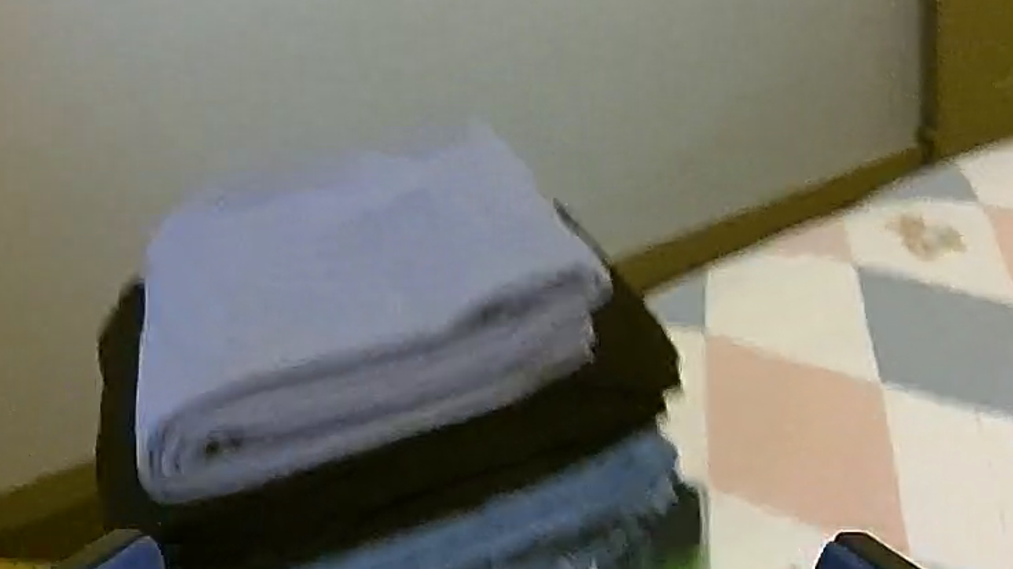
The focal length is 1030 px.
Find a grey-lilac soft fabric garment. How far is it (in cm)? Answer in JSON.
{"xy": [371, 300], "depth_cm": 45.3}
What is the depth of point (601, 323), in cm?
48.0
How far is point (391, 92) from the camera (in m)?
1.528
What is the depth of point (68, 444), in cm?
158.8
